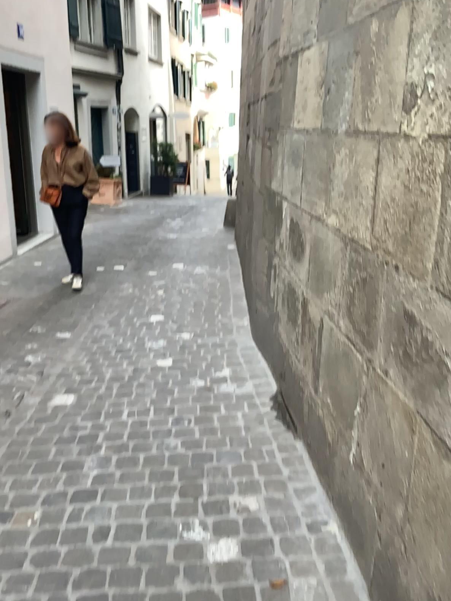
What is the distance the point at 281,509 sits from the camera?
90.9 inches

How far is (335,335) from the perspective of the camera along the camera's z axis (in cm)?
229

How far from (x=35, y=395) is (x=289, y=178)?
5.83 feet

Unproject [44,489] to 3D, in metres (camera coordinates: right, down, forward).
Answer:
(-0.73, 0.76, 2.47)

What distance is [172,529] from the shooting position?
2.21 m

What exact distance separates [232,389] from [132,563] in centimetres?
137

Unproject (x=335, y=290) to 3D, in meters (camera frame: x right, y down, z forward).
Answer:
(0.41, -0.04, 2.28)

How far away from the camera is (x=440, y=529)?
1447 millimetres

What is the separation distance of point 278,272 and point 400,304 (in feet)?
5.81

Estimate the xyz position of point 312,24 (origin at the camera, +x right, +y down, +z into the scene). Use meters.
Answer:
(0.37, -1.18, 2.56)

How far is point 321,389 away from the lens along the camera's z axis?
250cm

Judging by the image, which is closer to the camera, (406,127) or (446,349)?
(446,349)

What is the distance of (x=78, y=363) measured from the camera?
12.3 feet

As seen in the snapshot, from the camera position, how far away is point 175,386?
3.38m

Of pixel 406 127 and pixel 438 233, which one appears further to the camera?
pixel 406 127

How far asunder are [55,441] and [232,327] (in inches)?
72.4

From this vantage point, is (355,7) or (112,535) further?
(112,535)

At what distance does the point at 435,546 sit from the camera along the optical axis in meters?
1.48

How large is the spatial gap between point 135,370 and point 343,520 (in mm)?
1770

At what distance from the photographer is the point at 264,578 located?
78.0 inches

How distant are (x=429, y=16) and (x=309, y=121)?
3.86 feet

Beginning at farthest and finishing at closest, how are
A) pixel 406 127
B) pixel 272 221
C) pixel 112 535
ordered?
pixel 272 221 > pixel 112 535 > pixel 406 127

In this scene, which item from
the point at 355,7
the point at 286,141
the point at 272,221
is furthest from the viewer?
the point at 272,221
